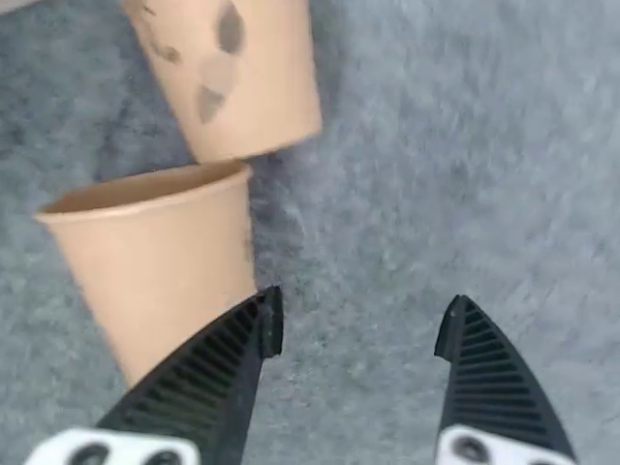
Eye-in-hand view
The surface at (310, 92) has a depth from the camera of 161 millimeters.
The range from the camera to the surface at (189, 226) is 138 millimeters.
Comparing the surface at (511, 241) and the surface at (176, 446), the more distant object is the surface at (511, 241).
The surface at (527, 94) lies at roughly 230 millimeters from the camera.
The distance between the lens and the surface at (38, 239) is 186 millimeters.
The actual distance between the surface at (527, 94) and the surface at (38, 239) is close to 245 millimeters.
The surface at (94, 77) sits 182 millimeters from the camera.
